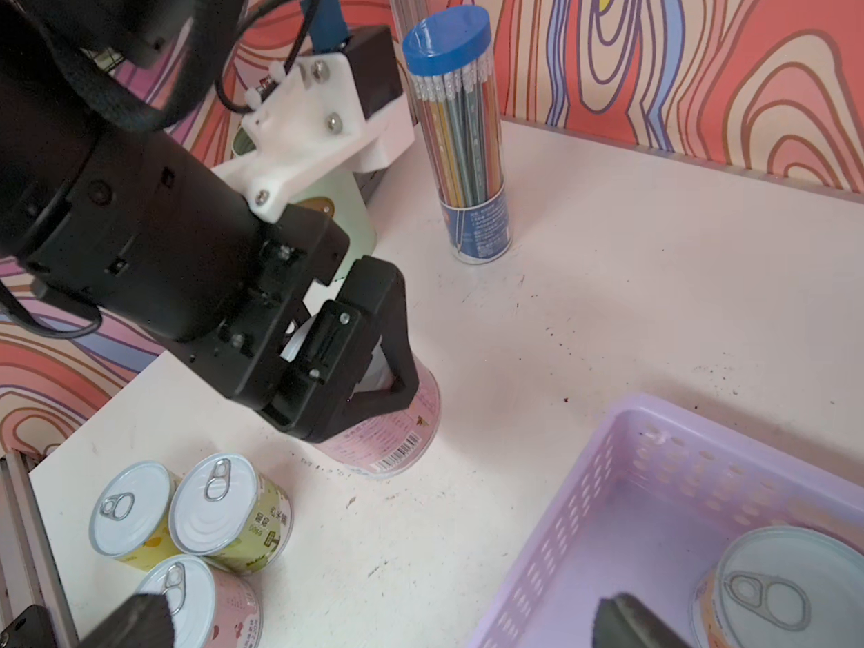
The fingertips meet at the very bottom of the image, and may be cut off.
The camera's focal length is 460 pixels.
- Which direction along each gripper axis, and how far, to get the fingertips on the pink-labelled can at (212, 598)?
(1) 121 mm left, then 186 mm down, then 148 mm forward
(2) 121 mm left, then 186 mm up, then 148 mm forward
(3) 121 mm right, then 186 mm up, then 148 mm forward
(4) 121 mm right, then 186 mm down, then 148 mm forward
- (1) 121 mm left, then 186 mm down, then 148 mm forward
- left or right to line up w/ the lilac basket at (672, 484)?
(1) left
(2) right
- (2) right
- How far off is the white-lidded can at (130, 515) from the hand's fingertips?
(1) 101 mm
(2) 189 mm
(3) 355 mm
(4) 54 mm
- (3) 355 mm
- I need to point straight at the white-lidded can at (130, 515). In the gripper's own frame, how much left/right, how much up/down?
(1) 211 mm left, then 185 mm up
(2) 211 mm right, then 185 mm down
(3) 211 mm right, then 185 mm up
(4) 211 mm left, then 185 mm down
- (4) 211 mm left, then 185 mm down
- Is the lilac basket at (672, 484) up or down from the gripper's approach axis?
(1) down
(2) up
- (1) down
